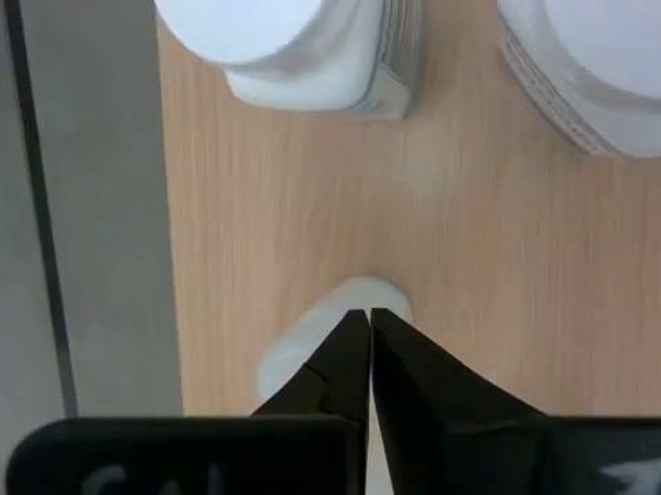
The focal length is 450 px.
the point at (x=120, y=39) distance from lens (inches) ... 49.8
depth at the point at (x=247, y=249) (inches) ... 7.0
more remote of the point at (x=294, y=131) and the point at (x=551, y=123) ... point at (x=294, y=131)
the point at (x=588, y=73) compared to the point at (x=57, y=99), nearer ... point at (x=588, y=73)
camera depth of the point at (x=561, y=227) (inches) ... 5.5
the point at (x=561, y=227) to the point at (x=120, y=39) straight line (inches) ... 56.6
